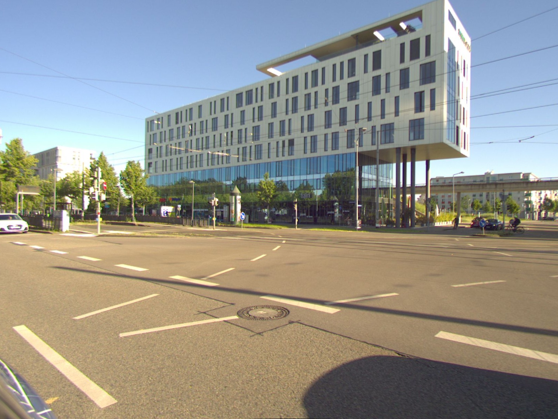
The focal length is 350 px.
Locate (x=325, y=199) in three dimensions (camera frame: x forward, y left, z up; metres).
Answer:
(54.18, -7.34, 1.55)

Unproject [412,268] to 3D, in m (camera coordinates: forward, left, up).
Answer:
(9.04, -3.52, -1.51)

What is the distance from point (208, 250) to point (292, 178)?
45650mm

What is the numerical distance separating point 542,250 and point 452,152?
127ft

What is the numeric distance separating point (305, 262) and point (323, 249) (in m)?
3.62

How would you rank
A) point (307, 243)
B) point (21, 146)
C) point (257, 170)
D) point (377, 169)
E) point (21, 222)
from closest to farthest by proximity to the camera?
point (307, 243) → point (21, 222) → point (21, 146) → point (377, 169) → point (257, 170)

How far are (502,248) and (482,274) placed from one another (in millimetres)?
8350

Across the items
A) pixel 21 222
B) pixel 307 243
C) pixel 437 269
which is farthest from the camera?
pixel 21 222

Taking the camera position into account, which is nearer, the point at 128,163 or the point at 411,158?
the point at 128,163

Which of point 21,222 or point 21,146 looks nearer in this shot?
point 21,222

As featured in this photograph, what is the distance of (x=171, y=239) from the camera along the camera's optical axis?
19843 millimetres

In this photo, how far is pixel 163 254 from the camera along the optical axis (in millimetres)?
12872

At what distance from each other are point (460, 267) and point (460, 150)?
1798 inches

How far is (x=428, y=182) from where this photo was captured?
56185 mm

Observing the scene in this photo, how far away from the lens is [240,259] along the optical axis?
37.0 ft

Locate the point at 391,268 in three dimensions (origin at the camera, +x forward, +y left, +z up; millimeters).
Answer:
(9267, -3043, -1532)

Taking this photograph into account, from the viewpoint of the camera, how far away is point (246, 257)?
38.0ft

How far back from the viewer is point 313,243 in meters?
16.5

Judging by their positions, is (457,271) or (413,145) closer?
(457,271)

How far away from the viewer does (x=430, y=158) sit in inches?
2145

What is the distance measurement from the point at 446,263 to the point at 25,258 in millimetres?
13350

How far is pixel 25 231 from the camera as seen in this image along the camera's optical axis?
25.2 m

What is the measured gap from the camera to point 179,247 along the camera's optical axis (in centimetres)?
1536
